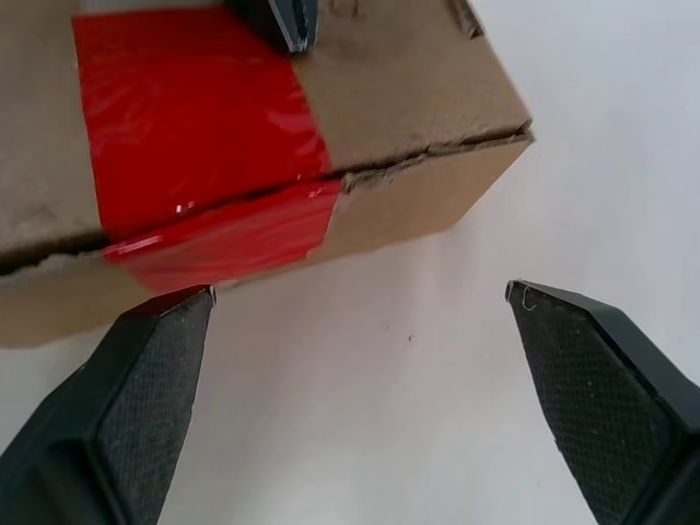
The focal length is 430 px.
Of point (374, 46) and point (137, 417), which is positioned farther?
point (374, 46)

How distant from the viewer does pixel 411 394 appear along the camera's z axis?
0.13m

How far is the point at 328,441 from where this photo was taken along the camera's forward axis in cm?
12.5

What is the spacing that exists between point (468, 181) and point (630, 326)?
65 mm

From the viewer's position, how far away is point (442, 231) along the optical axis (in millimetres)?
154

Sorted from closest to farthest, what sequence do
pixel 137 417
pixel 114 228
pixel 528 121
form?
pixel 137 417 < pixel 114 228 < pixel 528 121

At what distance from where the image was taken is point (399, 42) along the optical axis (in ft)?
0.37

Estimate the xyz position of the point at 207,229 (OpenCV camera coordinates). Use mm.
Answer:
(-28, -7, 88)

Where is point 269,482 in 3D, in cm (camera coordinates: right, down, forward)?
(-2.1, 6.1, 11.8)

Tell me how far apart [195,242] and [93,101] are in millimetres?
39

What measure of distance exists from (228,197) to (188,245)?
0.01m

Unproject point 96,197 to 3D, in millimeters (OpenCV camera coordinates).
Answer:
(-49, -13, 85)

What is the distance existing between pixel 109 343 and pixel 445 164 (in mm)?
83

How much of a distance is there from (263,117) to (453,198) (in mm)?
62

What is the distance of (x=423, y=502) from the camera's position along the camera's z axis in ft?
0.40

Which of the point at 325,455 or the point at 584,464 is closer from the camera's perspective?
the point at 584,464

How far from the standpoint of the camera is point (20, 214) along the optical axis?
0.269 feet

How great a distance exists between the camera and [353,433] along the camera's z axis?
0.13 metres

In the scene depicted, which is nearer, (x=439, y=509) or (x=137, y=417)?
(x=137, y=417)

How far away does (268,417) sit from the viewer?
4.87 inches

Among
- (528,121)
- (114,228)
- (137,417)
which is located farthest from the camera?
(528,121)

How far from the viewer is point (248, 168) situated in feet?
0.30
